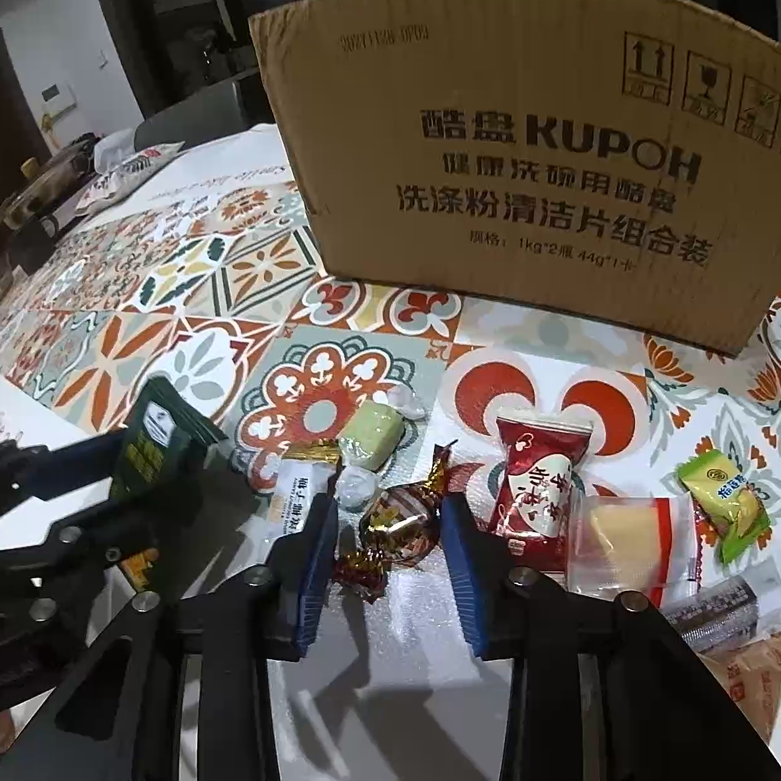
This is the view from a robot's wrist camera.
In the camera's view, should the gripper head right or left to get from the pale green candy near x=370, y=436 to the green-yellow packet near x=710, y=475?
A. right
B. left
A
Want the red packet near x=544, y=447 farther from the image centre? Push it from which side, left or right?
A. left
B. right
A
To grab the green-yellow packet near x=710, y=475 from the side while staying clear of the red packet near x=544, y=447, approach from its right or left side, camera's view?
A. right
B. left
A
